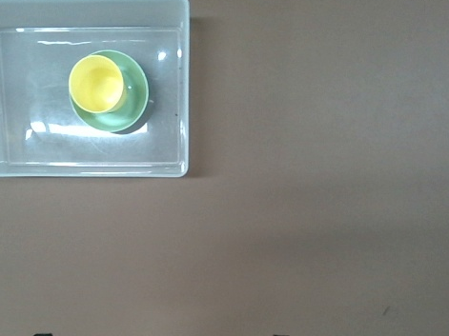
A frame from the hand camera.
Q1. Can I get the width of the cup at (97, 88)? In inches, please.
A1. 3.1

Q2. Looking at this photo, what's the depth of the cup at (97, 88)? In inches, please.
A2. 21.3

